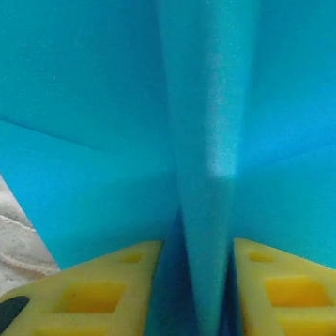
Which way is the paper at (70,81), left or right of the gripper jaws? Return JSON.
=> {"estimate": "left"}
